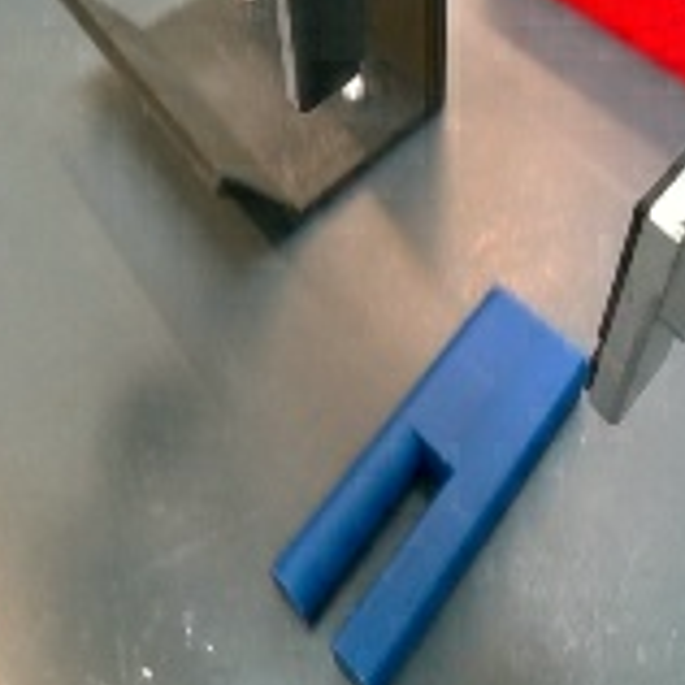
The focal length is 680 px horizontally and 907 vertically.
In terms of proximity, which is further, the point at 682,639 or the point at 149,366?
the point at 149,366

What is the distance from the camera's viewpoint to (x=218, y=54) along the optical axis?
0.304 meters

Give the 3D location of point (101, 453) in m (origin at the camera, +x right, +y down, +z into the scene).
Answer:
(-0.076, 0.026, 0.225)

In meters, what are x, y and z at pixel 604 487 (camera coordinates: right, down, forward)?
(0.080, 0.033, 0.200)

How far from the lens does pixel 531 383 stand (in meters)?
0.202

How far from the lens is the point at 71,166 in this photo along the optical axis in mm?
290

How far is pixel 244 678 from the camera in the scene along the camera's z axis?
0.187 meters

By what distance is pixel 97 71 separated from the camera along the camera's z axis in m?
0.318

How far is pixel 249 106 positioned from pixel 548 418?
6.34 inches

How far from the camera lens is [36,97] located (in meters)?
0.312

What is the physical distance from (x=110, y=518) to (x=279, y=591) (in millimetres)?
58

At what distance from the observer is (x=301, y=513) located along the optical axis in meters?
0.207

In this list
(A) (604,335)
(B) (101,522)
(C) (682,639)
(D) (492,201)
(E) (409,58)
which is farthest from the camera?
(E) (409,58)

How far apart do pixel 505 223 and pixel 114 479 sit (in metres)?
0.151

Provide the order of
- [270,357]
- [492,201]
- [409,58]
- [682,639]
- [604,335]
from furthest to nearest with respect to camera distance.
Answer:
[409,58] > [492,201] > [270,357] > [682,639] > [604,335]

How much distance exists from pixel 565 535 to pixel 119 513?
0.135 meters

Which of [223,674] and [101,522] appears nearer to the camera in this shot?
[223,674]

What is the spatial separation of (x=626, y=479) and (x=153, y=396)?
0.154 meters

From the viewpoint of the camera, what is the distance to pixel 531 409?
198 millimetres

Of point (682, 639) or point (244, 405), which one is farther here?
point (244, 405)

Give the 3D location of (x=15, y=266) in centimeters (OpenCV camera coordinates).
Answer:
(-12.2, -2.1, 26.6)

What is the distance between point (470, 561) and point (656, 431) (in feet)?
0.230

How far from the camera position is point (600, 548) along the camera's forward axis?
19.2 centimetres
